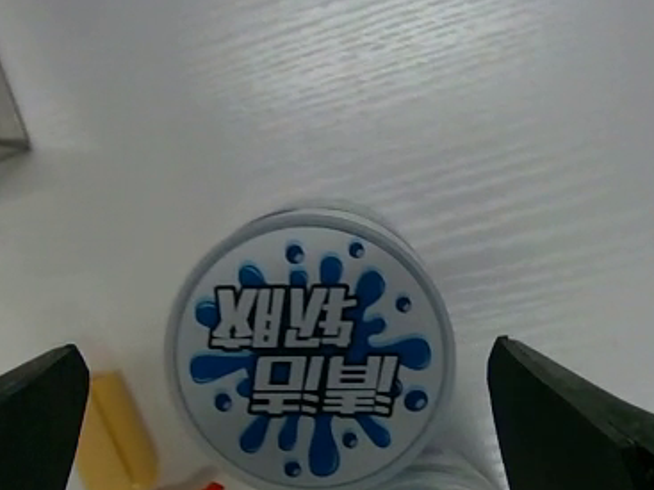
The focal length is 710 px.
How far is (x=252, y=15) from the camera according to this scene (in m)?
0.21

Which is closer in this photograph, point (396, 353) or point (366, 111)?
point (396, 353)

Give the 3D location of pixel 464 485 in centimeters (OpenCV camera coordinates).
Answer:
(3.6, 6.3, 18.4)

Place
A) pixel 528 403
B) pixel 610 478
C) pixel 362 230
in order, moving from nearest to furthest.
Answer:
1. pixel 610 478
2. pixel 528 403
3. pixel 362 230

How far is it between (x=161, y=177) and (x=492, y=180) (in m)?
0.10

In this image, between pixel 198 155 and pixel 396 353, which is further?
pixel 198 155

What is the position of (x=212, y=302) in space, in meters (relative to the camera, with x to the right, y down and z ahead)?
(-0.026, 0.013, 0.159)

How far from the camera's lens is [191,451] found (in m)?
0.23

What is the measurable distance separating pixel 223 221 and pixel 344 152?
43 mm

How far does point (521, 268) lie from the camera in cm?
22.0

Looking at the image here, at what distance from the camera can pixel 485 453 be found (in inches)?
8.85

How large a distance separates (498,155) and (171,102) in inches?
3.99

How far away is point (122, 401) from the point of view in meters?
0.22

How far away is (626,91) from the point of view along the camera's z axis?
0.707 feet

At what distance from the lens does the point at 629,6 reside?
8.40 inches

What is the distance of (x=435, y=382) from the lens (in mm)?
158

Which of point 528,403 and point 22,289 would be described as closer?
point 528,403

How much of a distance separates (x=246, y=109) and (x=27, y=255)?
84 millimetres

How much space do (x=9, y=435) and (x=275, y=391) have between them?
0.206ft

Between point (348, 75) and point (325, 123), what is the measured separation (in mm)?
16

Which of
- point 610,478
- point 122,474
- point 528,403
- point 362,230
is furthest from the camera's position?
point 122,474

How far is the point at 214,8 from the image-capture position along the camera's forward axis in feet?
0.71

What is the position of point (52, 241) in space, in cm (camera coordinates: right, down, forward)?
(-8.7, -0.1, 22.1)
